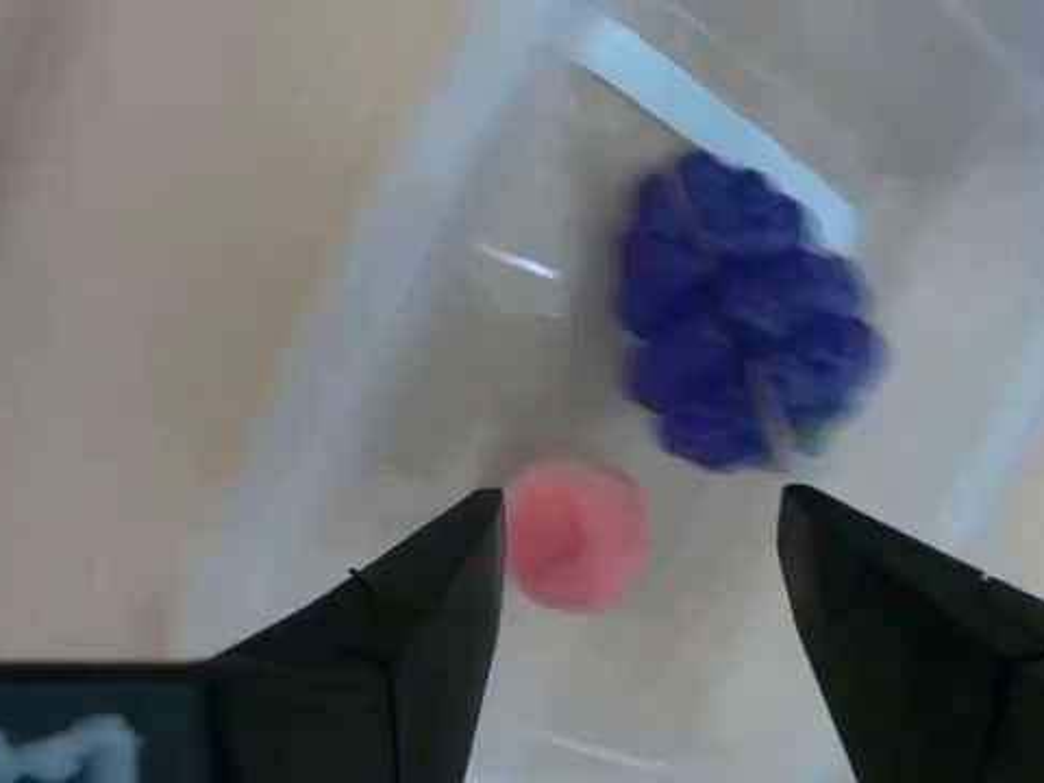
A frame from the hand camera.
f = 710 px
Question: Which direction would be a mistaken instruction for sliding from the pink fruit at (575,536) over to the blue-purple bumpy fruit at (749,309) in this image, left or right? Answer in JSON.
Answer: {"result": "left"}

Question: Which of the blue-purple bumpy fruit at (749,309) or the pink fruit at (575,536) sits with a smaller gap to the image's lower border? Answer in JSON.
Answer: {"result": "the pink fruit"}

Question: Would sliding the blue-purple bumpy fruit at (749,309) leftward in the image start closing the horizontal gap to the pink fruit at (575,536)? Answer in JSON.
Answer: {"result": "yes"}

Question: Suppose the image is a map with north at the top. Is the blue-purple bumpy fruit at (749,309) north of the pink fruit at (575,536)? Answer in JSON.
Answer: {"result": "yes"}

